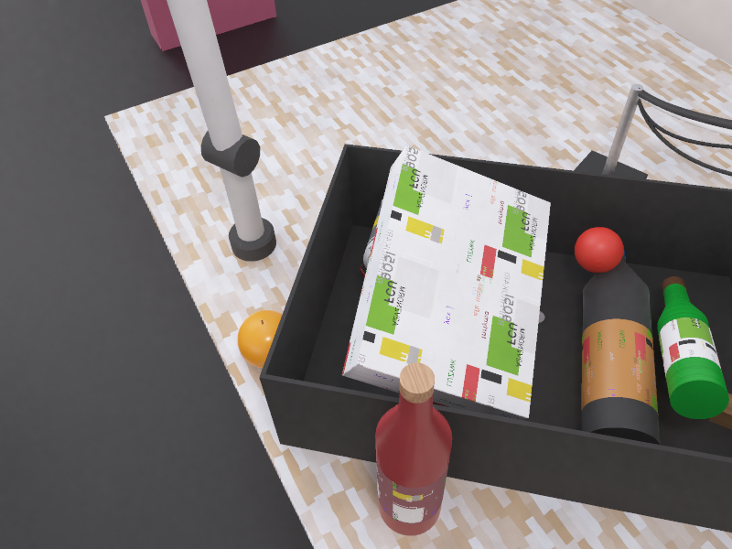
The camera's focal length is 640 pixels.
Query: the camera and the surface at column 629, row 327 more than 39 cm apart?
Result: yes
Query: From the bottle seen at column 689, row 356, how far is the box seen at column 453, row 287, in centimetres? Leave out the unit.
Result: 28.6
Query: How far back is the surface at column 116, row 382 relative to the surface at column 256, row 176, as seen by the camera, in centimetres? Leave out the unit.
Result: 65.7
